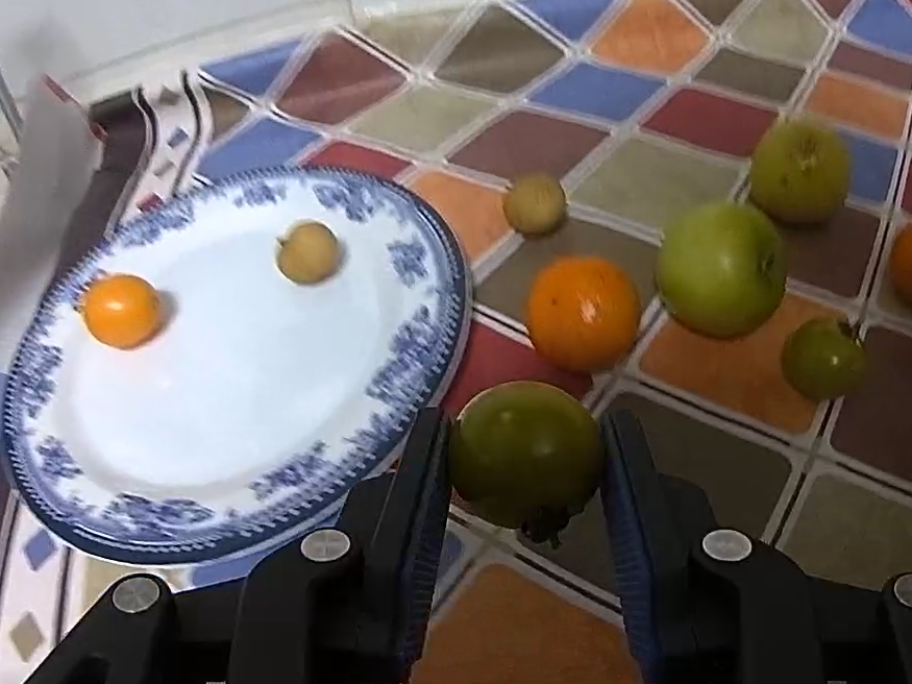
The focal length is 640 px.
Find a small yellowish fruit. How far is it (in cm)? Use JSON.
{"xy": [533, 203], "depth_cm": 27.7}
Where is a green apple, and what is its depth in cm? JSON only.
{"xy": [720, 268], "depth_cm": 21.1}
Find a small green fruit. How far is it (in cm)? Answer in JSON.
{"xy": [525, 447], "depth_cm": 10.4}
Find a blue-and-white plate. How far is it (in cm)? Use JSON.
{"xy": [418, 333], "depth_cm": 23.5}
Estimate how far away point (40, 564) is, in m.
0.169
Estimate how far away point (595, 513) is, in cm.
18.7
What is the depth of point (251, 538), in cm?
17.1
